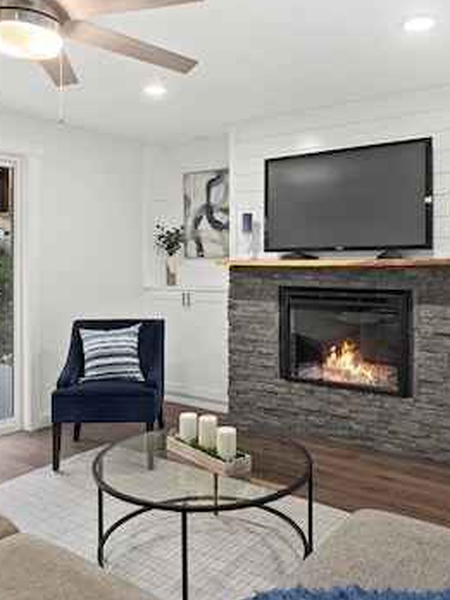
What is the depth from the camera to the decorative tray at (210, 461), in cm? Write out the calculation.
Edges: (166, 446), (251, 469)
Real size parallel to the image plane ≈ 38.1 cm
Apparent size = √((251 - 166)² + (469 - 446)²) = 88 px
Focal length ≈ 580 px
Distance from the camera = focal length · real size / apparent size = 580 · 38.1 / 88 = 251.1 cm
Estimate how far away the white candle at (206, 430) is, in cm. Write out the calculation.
Edges: (208, 414), (207, 449)
Real size parallel to the image plane ≈ 15.6 cm
Apparent size = √((208 - 207)² + (449 - 414)²) = 35 px
Distance from the camera = focal length · real size / apparent size = 580 · 15.6 / 35 = 258.5 cm
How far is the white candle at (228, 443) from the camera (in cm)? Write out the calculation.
Edges: (227, 425), (226, 461)
Real size parallel to the image plane ≈ 15.2 cm
Apparent size = √((227 - 226)² + (461 - 425)²) = 36 px
Distance from the camera = focal length · real size / apparent size = 580 · 15.2 / 36 = 244.9 cm
